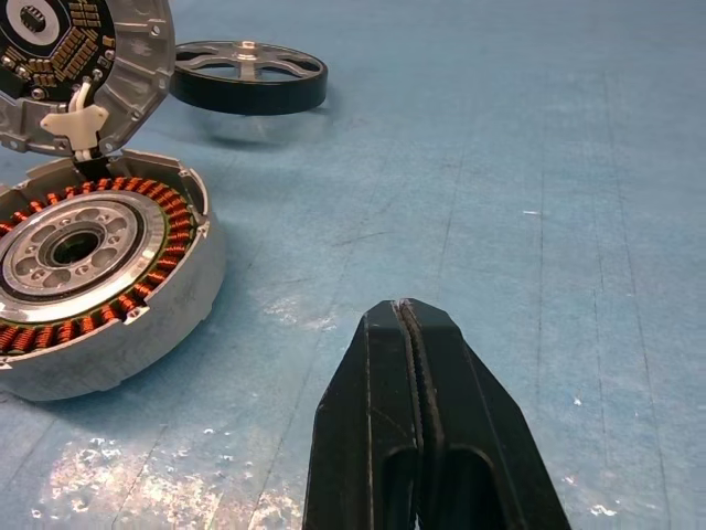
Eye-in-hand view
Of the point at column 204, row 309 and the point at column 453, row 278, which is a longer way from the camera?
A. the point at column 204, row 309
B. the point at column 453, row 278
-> B
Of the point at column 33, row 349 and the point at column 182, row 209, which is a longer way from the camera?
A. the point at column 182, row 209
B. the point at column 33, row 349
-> A
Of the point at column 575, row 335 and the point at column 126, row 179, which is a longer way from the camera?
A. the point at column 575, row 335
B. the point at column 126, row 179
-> B
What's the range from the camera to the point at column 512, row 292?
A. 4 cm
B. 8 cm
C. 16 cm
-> C
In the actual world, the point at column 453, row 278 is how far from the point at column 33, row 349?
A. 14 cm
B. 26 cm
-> A
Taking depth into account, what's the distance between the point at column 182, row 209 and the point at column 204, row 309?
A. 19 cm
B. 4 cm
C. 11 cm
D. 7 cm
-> B
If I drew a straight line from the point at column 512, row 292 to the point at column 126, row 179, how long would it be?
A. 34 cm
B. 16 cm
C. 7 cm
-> B
